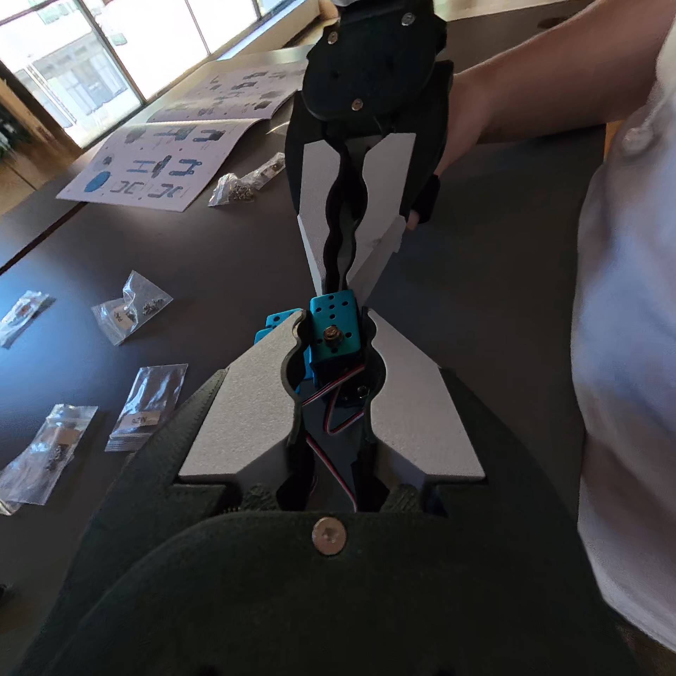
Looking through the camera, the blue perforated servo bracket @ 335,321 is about 5.4 inches away.
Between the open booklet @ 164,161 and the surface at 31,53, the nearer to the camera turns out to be the open booklet @ 164,161.
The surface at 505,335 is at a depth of 6.7 inches.
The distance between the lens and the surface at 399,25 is 5.6 inches.
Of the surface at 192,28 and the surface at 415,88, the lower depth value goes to the surface at 415,88.
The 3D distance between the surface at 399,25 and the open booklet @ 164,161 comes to 15.4 inches.
